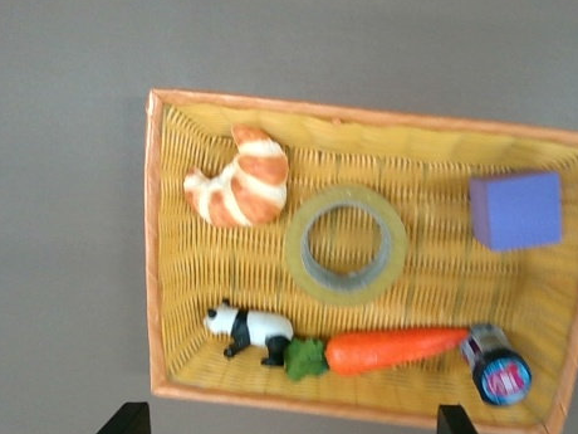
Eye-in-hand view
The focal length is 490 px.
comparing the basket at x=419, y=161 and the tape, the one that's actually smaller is the tape.
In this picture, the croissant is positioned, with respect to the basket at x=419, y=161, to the left.
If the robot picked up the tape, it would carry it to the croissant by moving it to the left in the frame.
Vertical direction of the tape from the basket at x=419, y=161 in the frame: down
